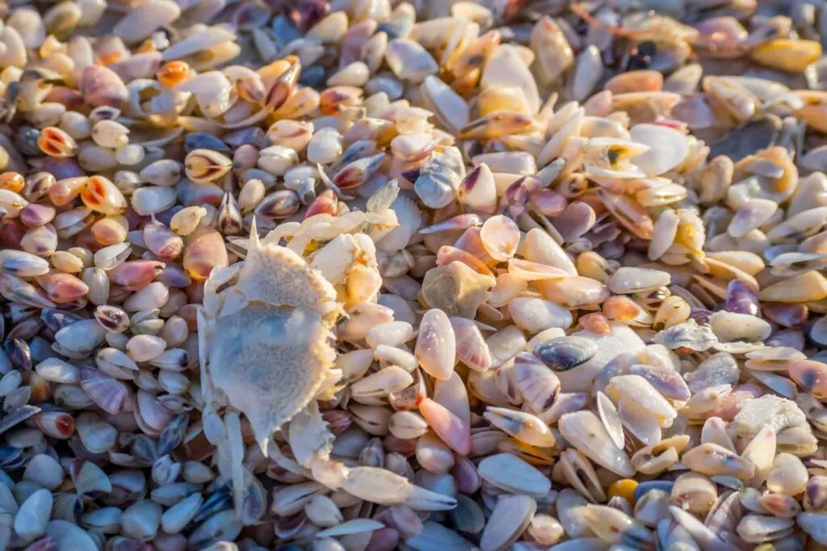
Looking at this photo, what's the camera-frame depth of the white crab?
Roughly 22.9 centimeters.
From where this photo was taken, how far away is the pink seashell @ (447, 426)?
Roughly 23.5 centimeters.
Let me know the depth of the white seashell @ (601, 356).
Roughly 24.6 centimeters.
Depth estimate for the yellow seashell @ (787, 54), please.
Roughly 30.6 centimeters.
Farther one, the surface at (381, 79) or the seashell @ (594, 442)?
The surface at (381, 79).
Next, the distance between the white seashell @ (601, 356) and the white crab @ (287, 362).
Roughly 6.2 centimeters.
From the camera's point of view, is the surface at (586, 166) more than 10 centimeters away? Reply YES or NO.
YES.
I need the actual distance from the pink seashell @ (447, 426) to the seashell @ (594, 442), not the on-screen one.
Roughly 2.7 centimeters.
